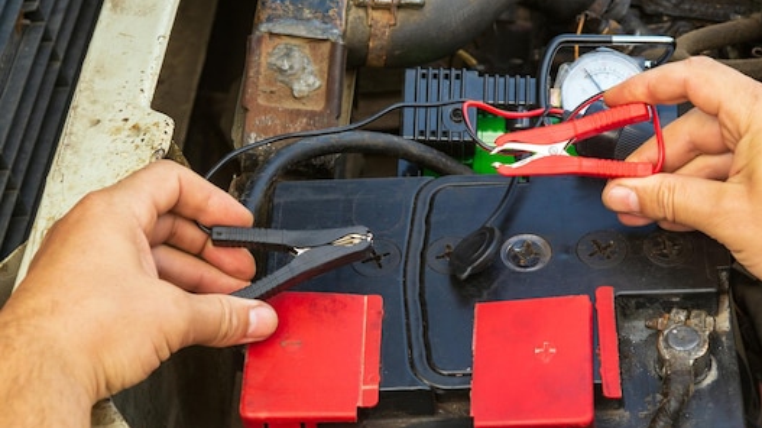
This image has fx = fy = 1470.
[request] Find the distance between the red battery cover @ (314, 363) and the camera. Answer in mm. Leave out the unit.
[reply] 667
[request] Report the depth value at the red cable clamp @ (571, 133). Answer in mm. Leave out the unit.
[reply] 711
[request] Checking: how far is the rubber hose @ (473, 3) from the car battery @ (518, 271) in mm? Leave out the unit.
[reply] 243
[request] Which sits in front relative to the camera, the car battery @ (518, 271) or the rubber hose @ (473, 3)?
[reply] car battery
